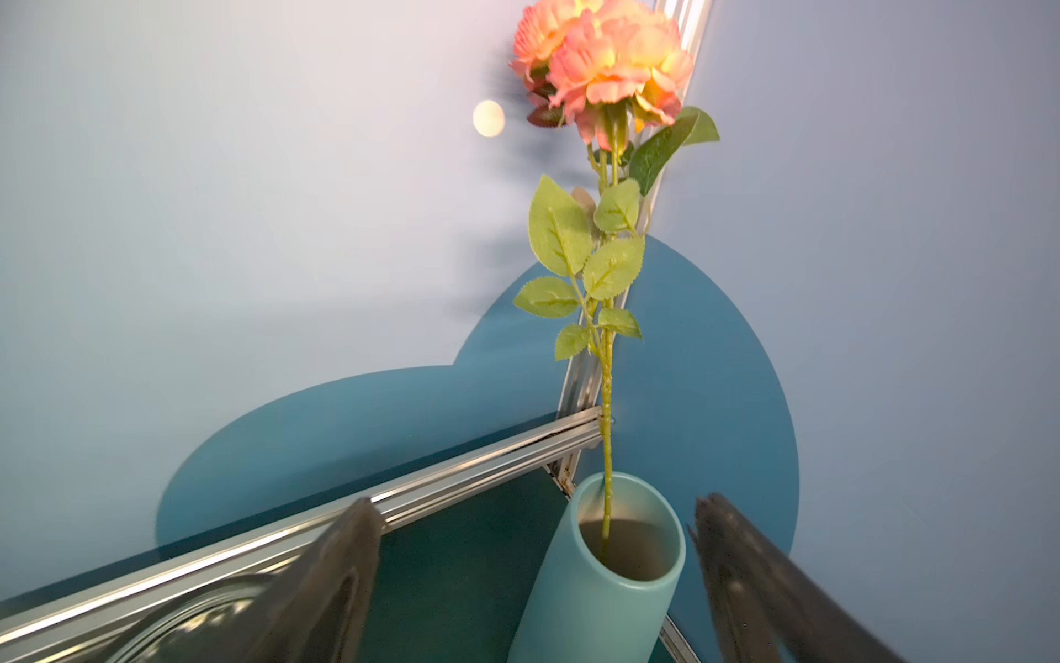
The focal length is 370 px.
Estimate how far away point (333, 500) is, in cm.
36.5
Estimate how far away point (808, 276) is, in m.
0.280
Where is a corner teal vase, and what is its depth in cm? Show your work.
Pixel: (596, 608)
Edges: (544, 559), (668, 606)
Size in the image = √((668 - 544)² + (606 - 559)²) = 133 px
True size ≈ 7.8 cm
Depth = focal length × true size / size in the image = 370 × 7.8 / 133 = 21.7 cm
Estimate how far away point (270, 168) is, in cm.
23.5
